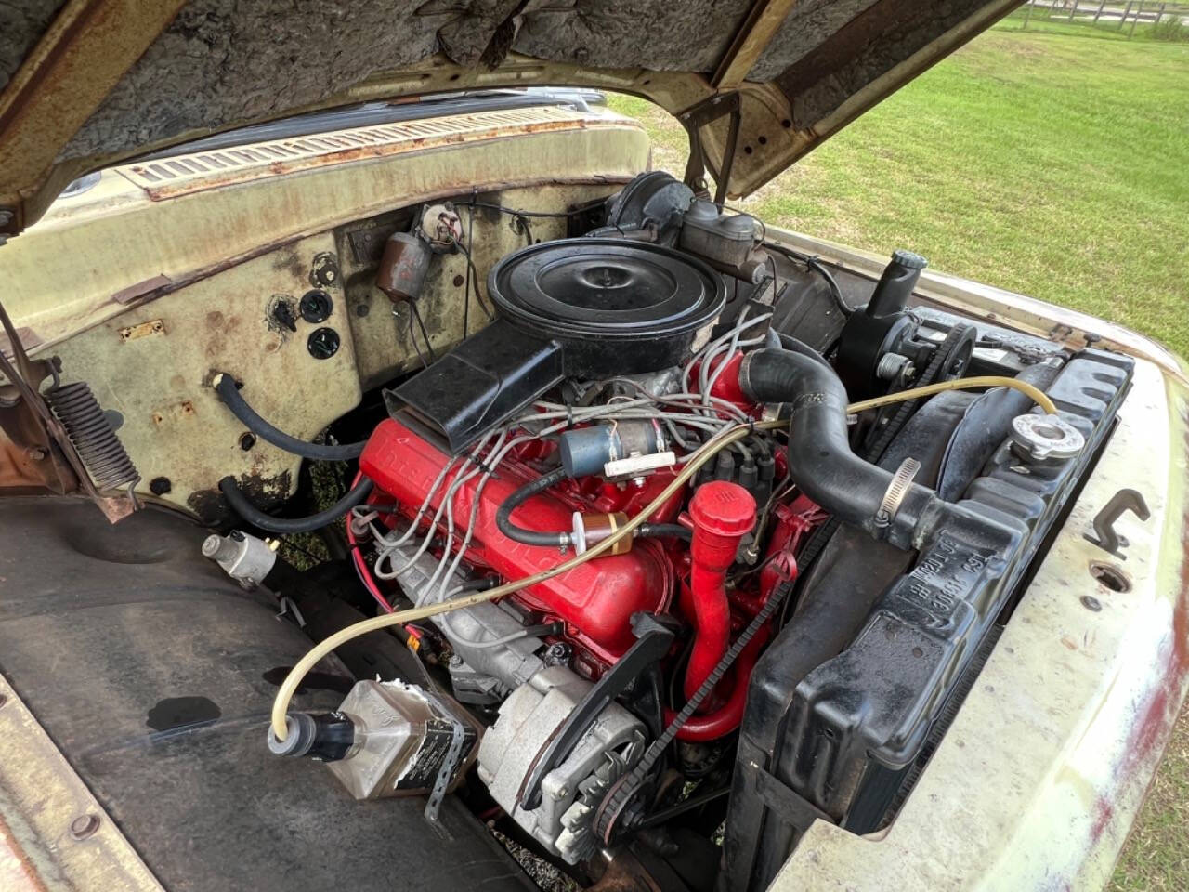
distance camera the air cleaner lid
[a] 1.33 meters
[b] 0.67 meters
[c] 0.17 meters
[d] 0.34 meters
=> a
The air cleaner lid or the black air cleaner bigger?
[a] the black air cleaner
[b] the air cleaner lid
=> a
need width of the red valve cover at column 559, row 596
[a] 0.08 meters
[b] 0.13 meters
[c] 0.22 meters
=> b
